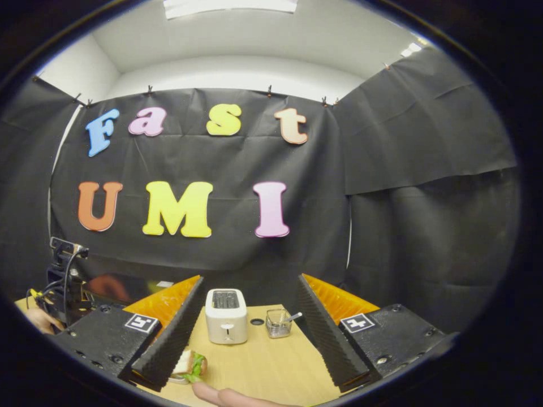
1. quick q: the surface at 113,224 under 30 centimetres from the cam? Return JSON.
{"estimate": false}
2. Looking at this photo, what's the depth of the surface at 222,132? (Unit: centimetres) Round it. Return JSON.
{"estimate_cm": 92}
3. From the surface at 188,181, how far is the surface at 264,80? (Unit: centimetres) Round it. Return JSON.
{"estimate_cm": 106}
